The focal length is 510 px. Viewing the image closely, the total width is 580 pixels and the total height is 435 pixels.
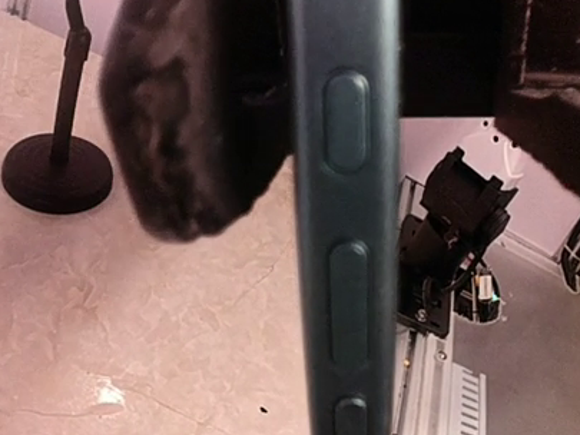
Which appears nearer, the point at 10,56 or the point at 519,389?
the point at 519,389

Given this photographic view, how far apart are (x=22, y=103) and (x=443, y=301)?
0.529 meters

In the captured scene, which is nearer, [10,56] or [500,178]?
[500,178]

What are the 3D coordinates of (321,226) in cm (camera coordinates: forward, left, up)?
(4.8, -0.3, -0.1)

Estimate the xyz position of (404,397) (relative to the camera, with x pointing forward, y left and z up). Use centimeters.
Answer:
(40.1, -9.5, -15.2)

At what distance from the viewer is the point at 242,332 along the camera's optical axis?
1.317 feet

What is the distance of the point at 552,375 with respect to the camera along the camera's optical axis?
48.9 centimetres

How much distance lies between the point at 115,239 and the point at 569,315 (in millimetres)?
571

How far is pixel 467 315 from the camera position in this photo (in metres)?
0.523

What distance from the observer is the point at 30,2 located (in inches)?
30.47

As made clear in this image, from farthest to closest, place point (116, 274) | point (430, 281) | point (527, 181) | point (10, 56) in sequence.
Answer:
point (527, 181)
point (10, 56)
point (430, 281)
point (116, 274)

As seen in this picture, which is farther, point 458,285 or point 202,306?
point 458,285

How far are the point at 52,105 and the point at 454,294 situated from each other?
20.40 inches

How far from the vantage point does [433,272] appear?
1.680ft

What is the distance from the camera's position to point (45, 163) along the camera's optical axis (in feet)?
1.458

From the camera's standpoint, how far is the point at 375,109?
0.144 ft

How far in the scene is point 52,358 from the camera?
1.036ft

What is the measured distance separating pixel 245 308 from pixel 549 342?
37.3cm

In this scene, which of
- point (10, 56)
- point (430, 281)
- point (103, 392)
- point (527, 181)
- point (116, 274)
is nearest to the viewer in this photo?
point (103, 392)

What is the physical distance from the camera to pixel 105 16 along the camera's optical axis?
746 millimetres

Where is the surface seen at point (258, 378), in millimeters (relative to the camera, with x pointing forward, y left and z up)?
(370, 25, -121)

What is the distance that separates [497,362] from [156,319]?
33.9 cm

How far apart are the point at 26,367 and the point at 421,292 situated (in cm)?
37.4
